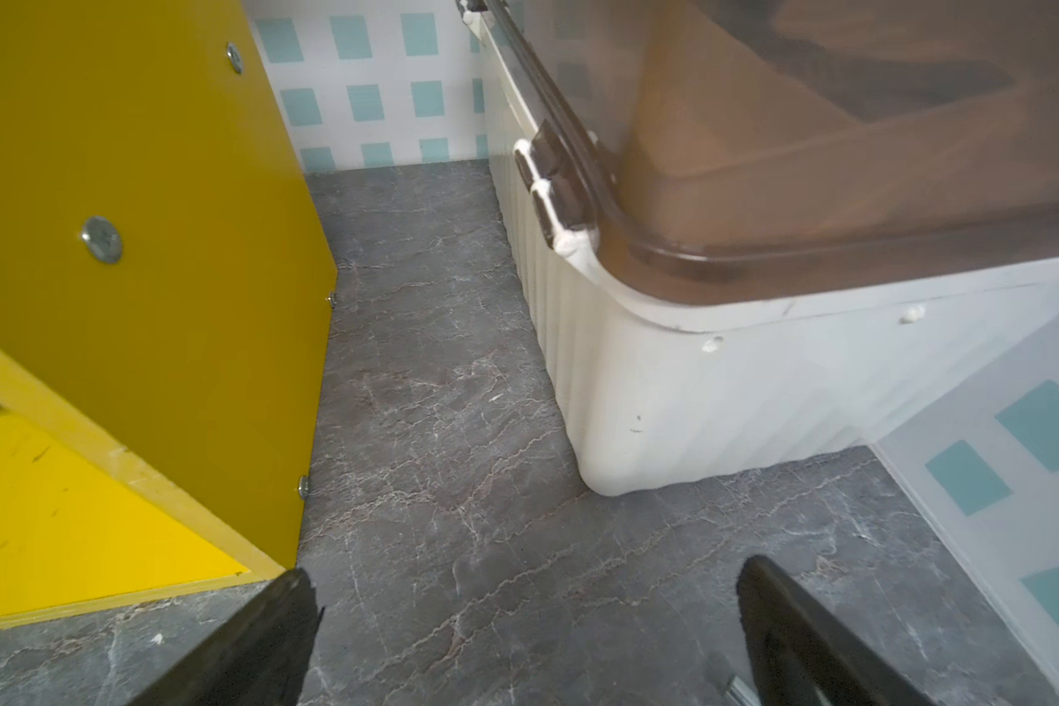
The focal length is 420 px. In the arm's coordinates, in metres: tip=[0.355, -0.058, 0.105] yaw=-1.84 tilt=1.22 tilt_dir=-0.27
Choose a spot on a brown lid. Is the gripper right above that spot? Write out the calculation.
Brown lid: pixel (727, 273)
Going straight down, the gripper lands at: (516, 679)
Gap right in the picture ≈ 0.048 m
Gap up in the picture ≈ 0.055 m
Picture right, in the arm's axes = (cos(yaw), sin(yaw)) = (cos(-1.84), sin(-1.84)) = (-0.266, -0.964)
Picture up, in the arm's axes = (-sin(yaw), cos(yaw)) = (0.964, -0.266)
Move = gap right × picture right + gap up × picture up = 0.048 × (-0.266, -0.964) + 0.055 × (0.964, -0.266) = (0.040, -0.061) m
New position = tip + move = (0.355, -0.058) + (0.040, -0.061) = (0.395, -0.119) m
Length of the move = √(0.040² + (-0.061)²) = 0.073 m
Lined up (within 0.02 m)? 0.073 ≥ 0.02, so no
